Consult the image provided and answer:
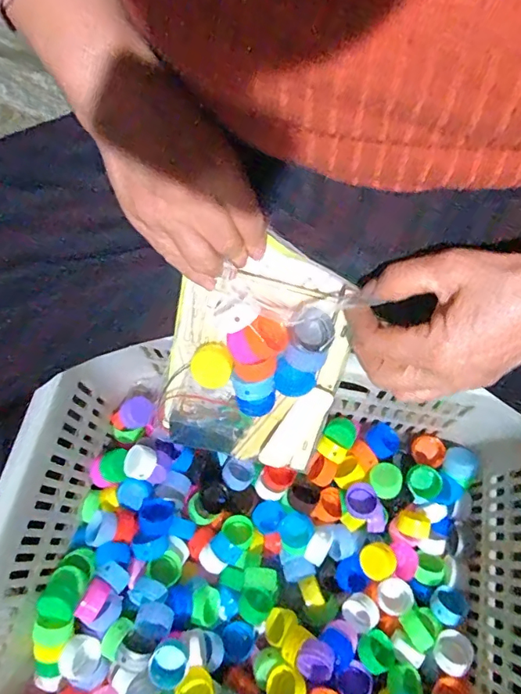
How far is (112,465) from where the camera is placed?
0.471m

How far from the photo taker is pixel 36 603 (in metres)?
0.411

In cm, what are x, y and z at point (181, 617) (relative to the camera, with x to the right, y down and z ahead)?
(-7.1, 24.4, 43.7)

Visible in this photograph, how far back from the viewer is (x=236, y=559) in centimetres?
48.1

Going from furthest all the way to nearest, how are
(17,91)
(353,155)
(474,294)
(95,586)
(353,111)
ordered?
1. (17,91)
2. (95,586)
3. (474,294)
4. (353,155)
5. (353,111)

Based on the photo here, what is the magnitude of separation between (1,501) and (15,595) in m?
0.088

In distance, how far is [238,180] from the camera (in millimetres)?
274

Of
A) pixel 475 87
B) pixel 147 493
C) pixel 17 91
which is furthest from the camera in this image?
pixel 17 91

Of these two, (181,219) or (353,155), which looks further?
(181,219)

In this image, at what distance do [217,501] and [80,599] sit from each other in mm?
149

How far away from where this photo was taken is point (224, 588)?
0.474 m

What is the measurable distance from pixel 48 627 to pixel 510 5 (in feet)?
1.652

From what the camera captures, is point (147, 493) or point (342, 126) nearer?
point (342, 126)

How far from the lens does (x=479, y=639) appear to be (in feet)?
1.399

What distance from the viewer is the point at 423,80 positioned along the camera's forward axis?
183 mm

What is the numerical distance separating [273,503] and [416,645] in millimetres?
179

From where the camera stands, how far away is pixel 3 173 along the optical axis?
1.083 feet

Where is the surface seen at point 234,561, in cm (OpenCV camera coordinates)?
(-2.6, 21.2, 48.0)

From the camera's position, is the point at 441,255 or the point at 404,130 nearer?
the point at 404,130

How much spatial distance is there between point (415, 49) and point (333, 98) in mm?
37

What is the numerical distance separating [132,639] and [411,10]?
0.473 metres

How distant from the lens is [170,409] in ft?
1.419

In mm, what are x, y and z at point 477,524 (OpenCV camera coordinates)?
(209, 170, 468)
